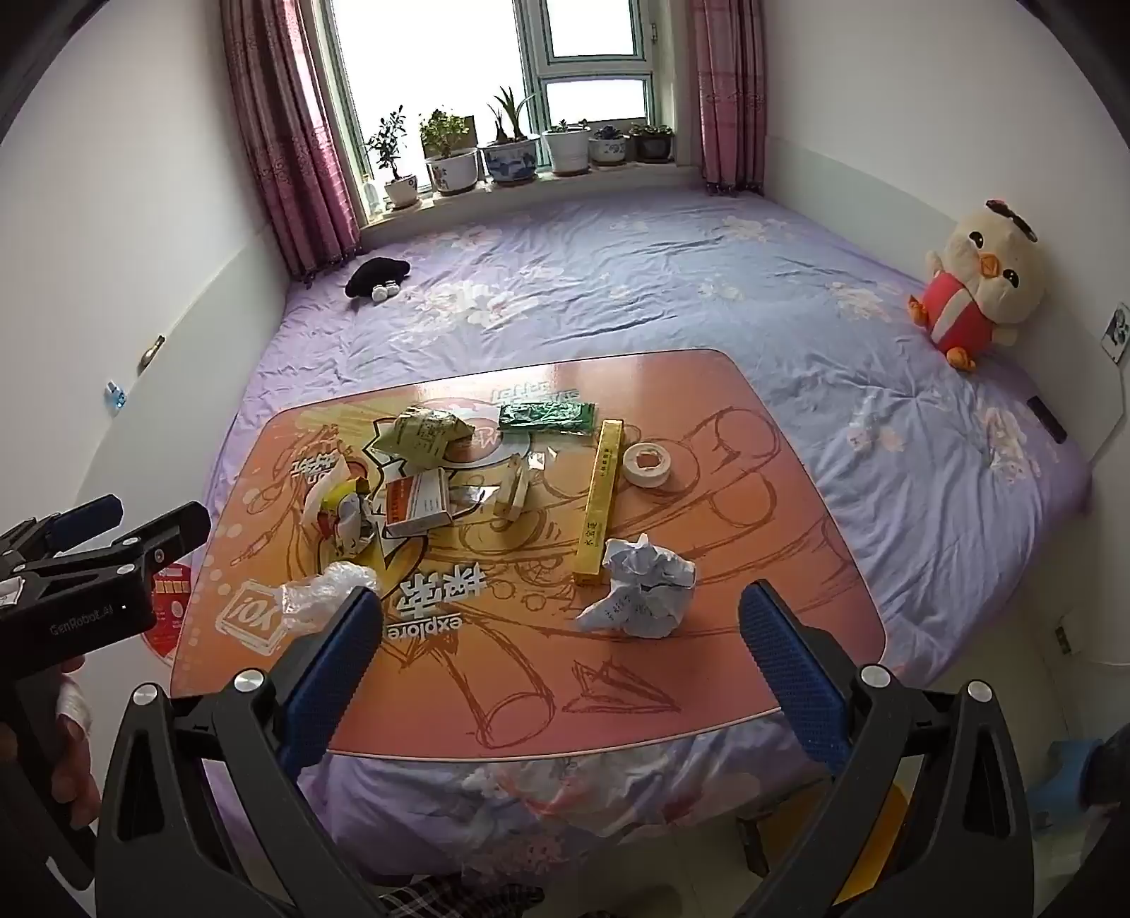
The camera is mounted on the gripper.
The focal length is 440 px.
> To pick up the tape roll, how wide is it across?
A. 1.5 in
B. 2.3 in
C. 1.0 in
D. 3.4 in
A
> From where the camera stands, is the tape roll or the green packet at pixel (x=520, y=416) closer?
A. the green packet
B. the tape roll
B
> Give me the depth of the long yellow box.
A. 7.8 in
B. 5.2 in
C. 17.0 in
D. 11.5 in
D
